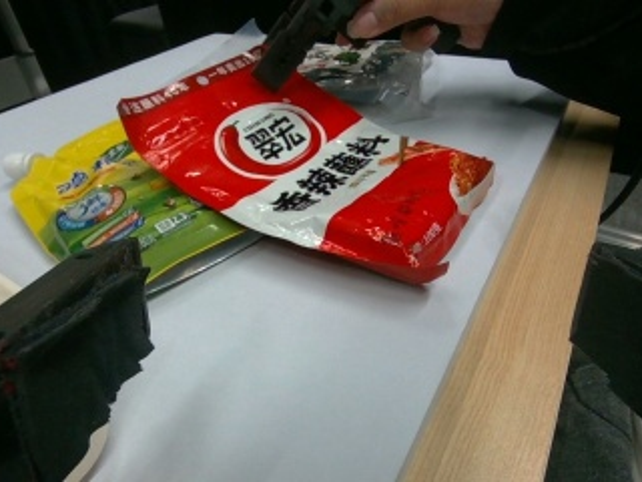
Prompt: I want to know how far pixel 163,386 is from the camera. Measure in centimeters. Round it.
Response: 18 cm

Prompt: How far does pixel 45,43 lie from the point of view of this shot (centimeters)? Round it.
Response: 193 cm

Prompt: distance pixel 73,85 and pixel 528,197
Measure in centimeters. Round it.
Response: 237 cm

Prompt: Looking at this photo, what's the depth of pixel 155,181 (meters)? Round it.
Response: 0.27 m

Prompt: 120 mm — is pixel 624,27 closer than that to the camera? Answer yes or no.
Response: no

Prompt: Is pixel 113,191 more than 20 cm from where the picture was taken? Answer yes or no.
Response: yes

